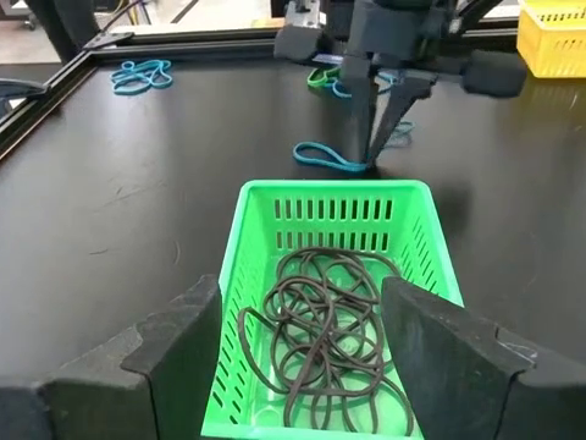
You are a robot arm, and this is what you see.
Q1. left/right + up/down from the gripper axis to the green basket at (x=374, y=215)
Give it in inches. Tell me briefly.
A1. Move 2.3 inches right and 1.0 inches down.

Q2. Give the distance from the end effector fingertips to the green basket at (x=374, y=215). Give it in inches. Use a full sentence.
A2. Measured from the fingertips, the green basket is 6.2 inches away.

